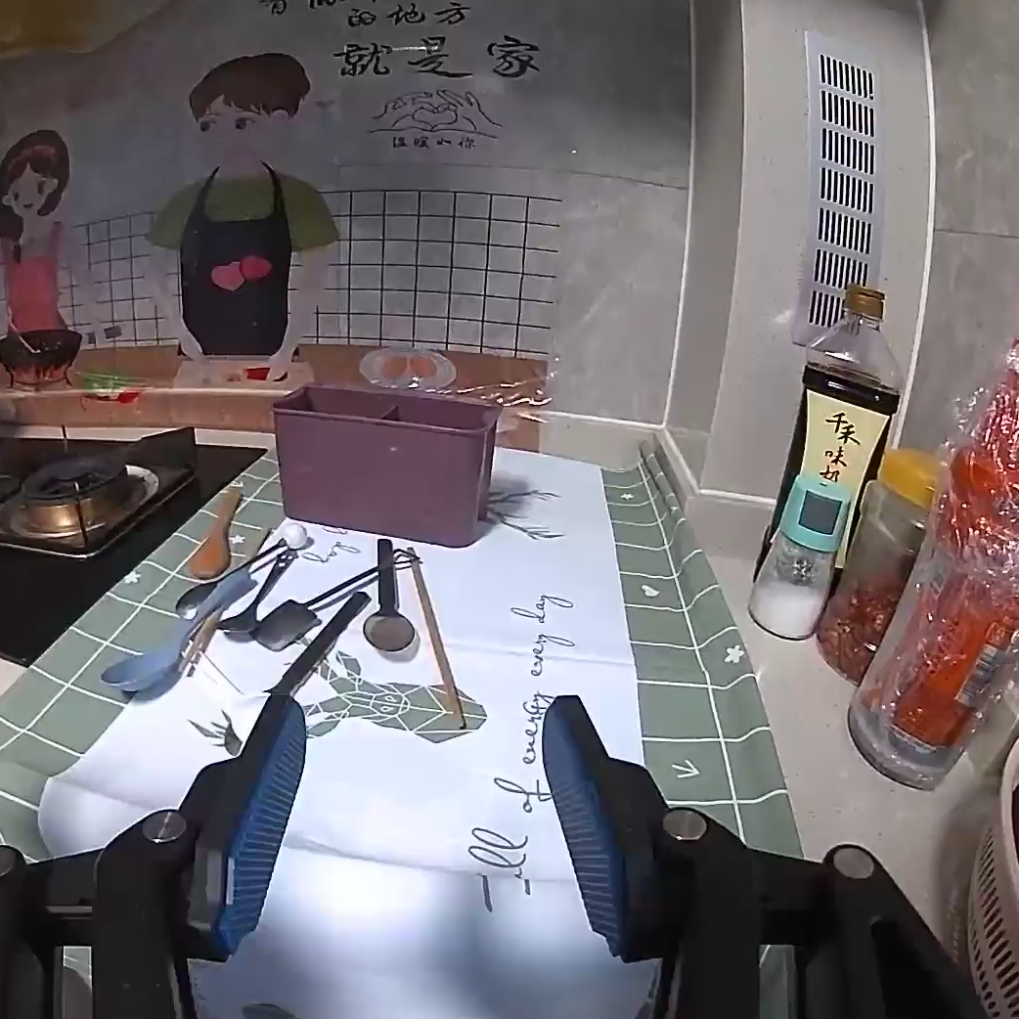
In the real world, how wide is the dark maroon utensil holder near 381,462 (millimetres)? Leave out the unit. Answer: 186
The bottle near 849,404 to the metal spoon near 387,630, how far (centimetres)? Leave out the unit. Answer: 38.3
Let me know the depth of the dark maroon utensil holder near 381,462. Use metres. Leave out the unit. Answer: 0.488
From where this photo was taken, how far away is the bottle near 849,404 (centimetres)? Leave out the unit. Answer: 36.2
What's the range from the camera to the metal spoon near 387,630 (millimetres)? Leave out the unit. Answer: 398
